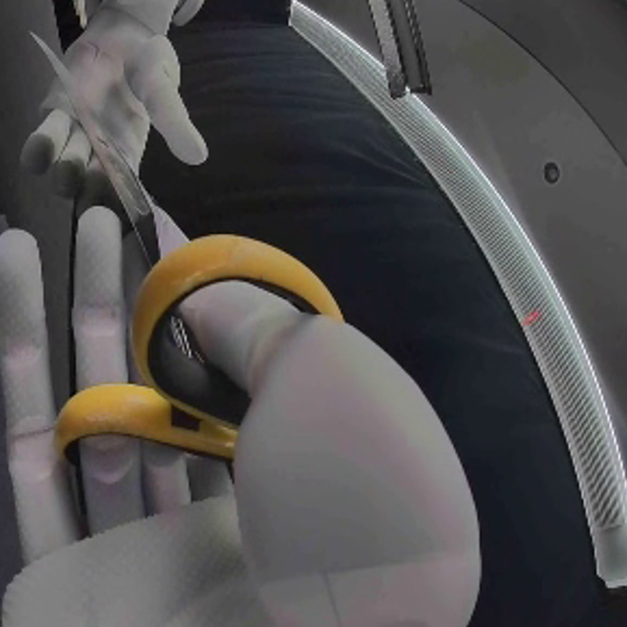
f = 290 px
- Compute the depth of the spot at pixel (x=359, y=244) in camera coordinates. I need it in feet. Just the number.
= 3.7
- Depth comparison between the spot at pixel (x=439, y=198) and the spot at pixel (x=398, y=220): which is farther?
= spot at pixel (x=439, y=198)
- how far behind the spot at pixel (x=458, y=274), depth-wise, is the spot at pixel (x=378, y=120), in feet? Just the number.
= 1.7
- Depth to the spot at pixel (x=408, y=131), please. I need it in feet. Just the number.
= 5.4
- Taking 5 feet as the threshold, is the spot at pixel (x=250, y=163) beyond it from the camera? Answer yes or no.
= no
